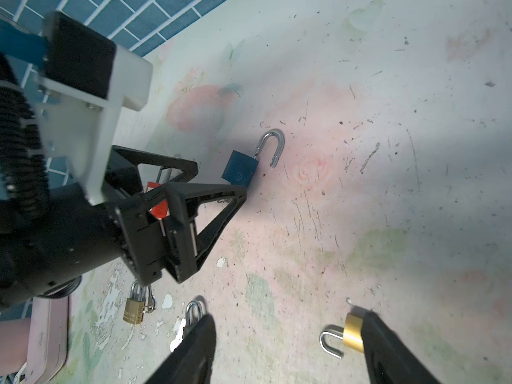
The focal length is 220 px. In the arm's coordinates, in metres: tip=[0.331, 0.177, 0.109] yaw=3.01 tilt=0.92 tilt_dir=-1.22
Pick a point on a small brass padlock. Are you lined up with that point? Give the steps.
Small brass padlock: at (352, 334)
Spot straight below the gripper: (345, 302)
Error right in the image ≈ 0.006 m
Error up in the image ≈ -0.019 m
Image right, in the arm's axes = (cos(yaw), sin(yaw)) = (cos(3.01), sin(3.01)) = (-0.991, 0.131)
Image up, in the arm's axes = (-sin(yaw), cos(yaw)) = (-0.131, -0.991)
Move = error right · image right + error up · image up = 0.006 · (-0.991, 0.131) + (-0.019) · (-0.131, -0.991) = (-0.003, 0.020) m
Target = tip + move = (0.331, 0.177) + (-0.003, 0.020) = (0.328, 0.197) m
Distance to move = √((-0.003)² + 0.020²) = 0.02022 m
Lined up (within 0.02 m)? 0.02022 ≥ 0.02, so no
